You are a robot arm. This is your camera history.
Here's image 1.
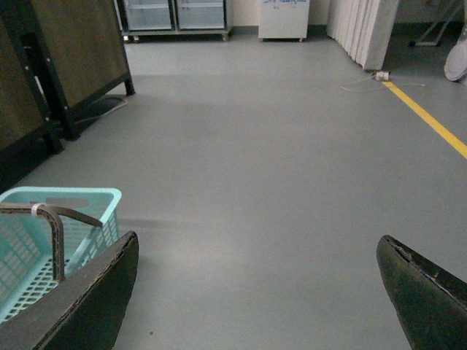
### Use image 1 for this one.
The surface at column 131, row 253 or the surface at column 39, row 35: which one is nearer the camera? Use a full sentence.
From the camera's viewpoint, the closer of the surface at column 131, row 253 and the surface at column 39, row 35 is the surface at column 131, row 253.

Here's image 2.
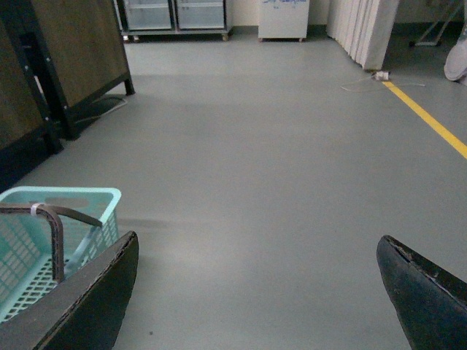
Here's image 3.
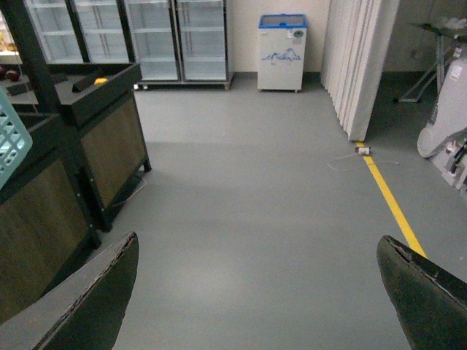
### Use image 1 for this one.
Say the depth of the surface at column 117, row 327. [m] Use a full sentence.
The surface at column 117, row 327 is at a depth of 0.086 meters.

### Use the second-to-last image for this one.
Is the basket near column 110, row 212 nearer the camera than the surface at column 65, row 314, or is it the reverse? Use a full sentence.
Of the two, the basket near column 110, row 212 and the surface at column 65, row 314, the one nearest the camera is the surface at column 65, row 314.

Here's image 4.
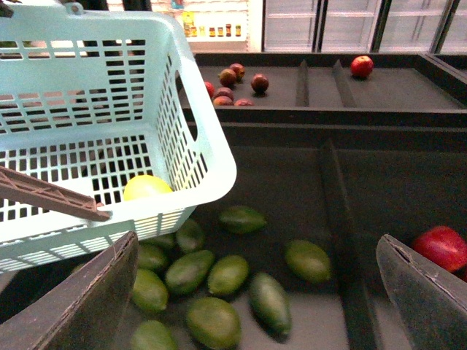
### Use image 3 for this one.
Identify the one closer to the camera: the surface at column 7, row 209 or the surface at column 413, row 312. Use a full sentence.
Looking at the surface at column 7, row 209 and the surface at column 413, row 312, what sits nearer the lens is the surface at column 413, row 312.

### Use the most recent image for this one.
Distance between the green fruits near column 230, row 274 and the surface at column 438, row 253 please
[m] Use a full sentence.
The real-world distance between the green fruits near column 230, row 274 and the surface at column 438, row 253 is approximately 0.361 meters.

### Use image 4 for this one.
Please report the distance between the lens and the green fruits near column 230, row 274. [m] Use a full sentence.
Measured from the camera, the green fruits near column 230, row 274 is 0.463 meters away.

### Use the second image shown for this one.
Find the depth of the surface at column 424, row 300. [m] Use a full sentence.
The distance between the lens and the surface at column 424, row 300 is 0.078 meters.

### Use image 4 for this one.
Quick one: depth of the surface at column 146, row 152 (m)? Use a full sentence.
The distance from the camera to the surface at column 146, row 152 is 0.491 meters.

